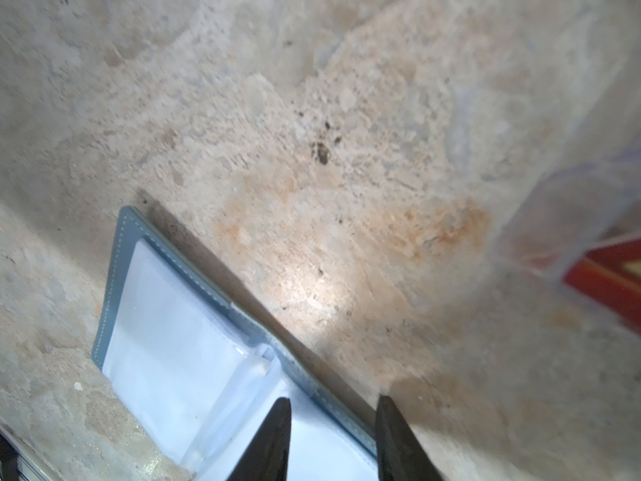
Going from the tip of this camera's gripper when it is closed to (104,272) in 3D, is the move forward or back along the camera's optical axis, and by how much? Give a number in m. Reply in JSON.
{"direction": "forward", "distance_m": 0.047}

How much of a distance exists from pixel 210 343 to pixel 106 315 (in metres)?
0.072

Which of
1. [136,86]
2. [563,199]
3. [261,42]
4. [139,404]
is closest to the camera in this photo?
[563,199]

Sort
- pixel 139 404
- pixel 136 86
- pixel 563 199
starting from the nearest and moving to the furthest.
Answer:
1. pixel 563 199
2. pixel 136 86
3. pixel 139 404

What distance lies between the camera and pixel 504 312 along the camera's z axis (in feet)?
0.240

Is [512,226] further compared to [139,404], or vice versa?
[139,404]

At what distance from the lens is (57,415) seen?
0.201 m

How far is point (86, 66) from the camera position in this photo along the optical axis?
4.42 inches

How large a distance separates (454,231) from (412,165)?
21 mm

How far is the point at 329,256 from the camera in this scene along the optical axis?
9.0 cm

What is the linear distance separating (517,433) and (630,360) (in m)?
0.036

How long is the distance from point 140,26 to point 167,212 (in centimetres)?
6.0

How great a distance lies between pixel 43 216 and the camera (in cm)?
14.7

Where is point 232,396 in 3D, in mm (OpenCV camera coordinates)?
(-37, 61, 110)

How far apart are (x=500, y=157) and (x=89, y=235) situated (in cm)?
17.2

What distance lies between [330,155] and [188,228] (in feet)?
0.214

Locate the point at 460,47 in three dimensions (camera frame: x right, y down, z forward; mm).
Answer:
(33, -43, 66)

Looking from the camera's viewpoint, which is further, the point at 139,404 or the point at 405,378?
the point at 139,404

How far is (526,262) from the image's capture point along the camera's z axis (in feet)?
0.227

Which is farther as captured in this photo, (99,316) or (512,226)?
(99,316)

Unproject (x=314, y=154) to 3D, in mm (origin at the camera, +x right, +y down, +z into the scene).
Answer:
(-2, -24, 85)

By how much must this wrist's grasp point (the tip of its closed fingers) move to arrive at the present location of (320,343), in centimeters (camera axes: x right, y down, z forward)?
(-0.2, -2.1, 0.8)

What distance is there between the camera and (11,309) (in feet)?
0.609

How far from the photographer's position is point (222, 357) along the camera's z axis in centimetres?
10.5

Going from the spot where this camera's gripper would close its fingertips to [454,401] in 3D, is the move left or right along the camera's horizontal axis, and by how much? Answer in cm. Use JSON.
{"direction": "right", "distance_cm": 4.2}

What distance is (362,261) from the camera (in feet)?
0.282

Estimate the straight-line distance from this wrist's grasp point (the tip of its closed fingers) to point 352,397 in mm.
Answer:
13
